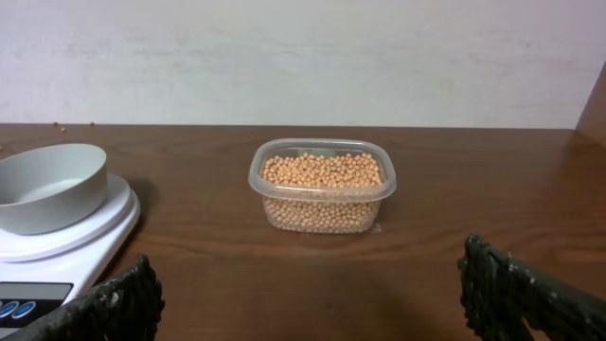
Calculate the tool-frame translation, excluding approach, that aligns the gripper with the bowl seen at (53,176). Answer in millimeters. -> 292 mm to the left; 86 mm down.
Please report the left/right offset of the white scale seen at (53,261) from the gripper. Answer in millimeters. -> 233 mm to the left.
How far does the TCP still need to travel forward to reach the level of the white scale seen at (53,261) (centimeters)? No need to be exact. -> 15 cm.
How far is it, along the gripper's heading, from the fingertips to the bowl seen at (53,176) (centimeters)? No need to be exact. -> 25 cm.
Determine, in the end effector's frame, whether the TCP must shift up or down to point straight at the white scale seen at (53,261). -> Down.
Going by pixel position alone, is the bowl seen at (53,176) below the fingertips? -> No.
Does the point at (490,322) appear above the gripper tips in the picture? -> No.
